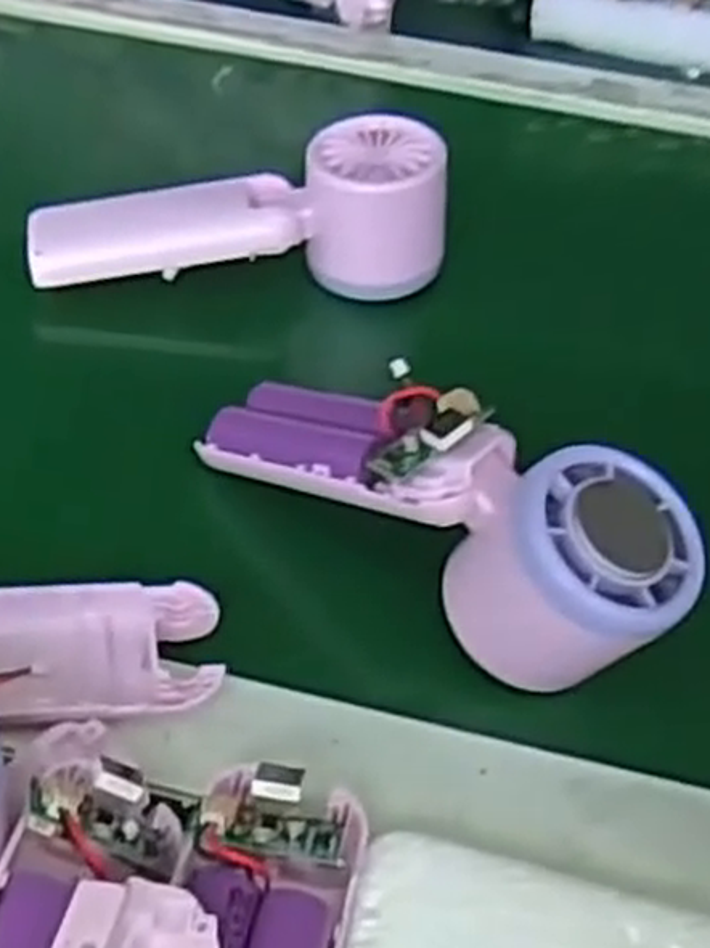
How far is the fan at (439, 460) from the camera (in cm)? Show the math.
Endpoints: (262, 381), (632, 652)
Actual span ~ 13.7 cm
Span in the image = sqrt((632 - 262)**2 + (652 - 381)**2) = 459 px
Focal length ~ 1200 px
Distance from the camera = focal length * actual span / span in the image = 1200 * 13.7 / 459 = 35.8 cm
